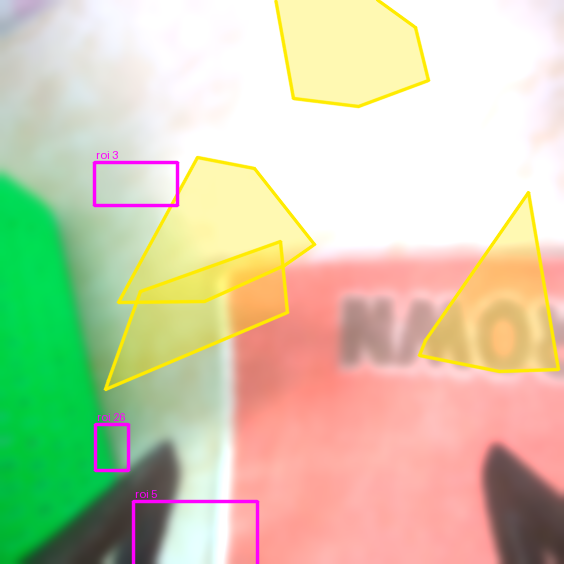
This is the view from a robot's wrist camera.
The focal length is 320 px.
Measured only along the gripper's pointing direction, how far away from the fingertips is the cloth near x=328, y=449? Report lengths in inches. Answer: 1.8 in
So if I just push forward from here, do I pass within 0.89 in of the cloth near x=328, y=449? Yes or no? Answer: No
